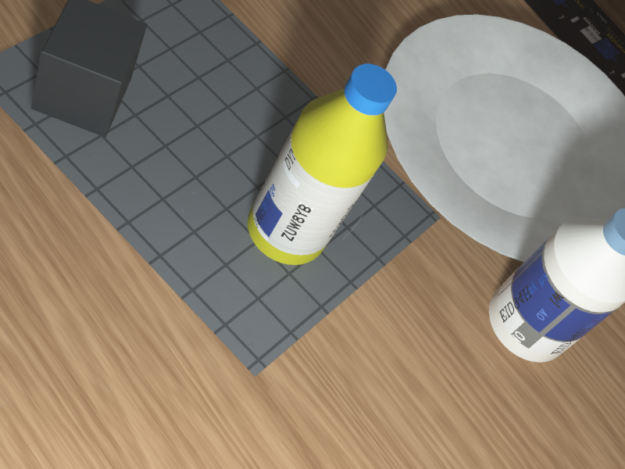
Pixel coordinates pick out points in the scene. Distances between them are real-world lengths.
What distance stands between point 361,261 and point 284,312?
3.15 inches

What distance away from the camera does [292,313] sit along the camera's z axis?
0.762 m

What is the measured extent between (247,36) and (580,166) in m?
0.308

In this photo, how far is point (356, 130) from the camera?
669mm

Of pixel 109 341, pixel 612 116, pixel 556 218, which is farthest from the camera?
pixel 612 116

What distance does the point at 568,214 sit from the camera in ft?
2.931

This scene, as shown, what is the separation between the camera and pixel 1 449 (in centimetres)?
64.7

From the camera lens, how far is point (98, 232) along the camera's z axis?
2.446 feet

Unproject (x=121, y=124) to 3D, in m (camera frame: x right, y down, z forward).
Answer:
(-0.142, -0.082, 0.797)

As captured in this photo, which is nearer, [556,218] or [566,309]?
[566,309]

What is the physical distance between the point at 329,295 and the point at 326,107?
0.162 m

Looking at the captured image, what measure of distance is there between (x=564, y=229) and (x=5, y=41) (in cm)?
43.5

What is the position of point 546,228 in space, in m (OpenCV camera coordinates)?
(0.191, -0.005, 0.873)

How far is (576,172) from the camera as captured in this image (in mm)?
922

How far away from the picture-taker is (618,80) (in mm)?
2137

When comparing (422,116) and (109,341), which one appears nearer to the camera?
(109,341)

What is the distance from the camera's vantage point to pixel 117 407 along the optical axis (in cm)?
68.5

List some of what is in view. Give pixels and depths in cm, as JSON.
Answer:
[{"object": "bottle", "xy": [323, 168], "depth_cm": 68.5}, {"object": "plate", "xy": [506, 130], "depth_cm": 92.1}]
